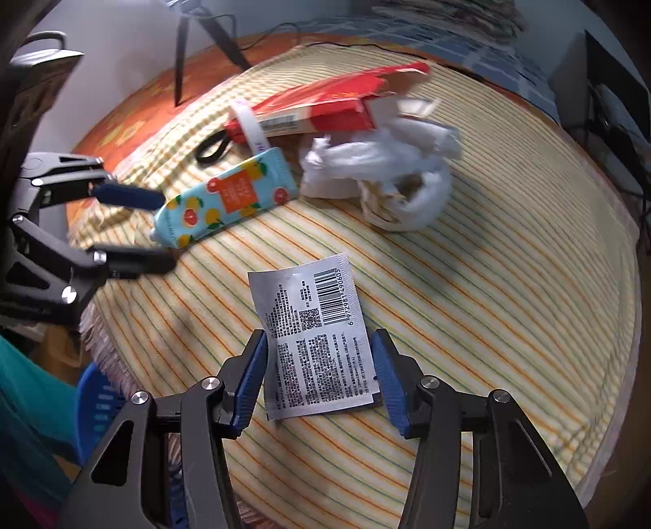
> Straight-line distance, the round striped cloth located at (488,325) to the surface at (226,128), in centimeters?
23.3 cm
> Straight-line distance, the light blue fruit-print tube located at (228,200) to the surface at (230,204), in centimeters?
0.3 cm
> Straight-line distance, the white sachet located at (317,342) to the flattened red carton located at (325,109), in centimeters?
11.6 cm
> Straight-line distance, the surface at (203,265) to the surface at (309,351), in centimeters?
8.6 cm
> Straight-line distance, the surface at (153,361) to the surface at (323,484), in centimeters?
12.0 cm
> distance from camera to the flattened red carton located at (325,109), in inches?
4.4 in or so.
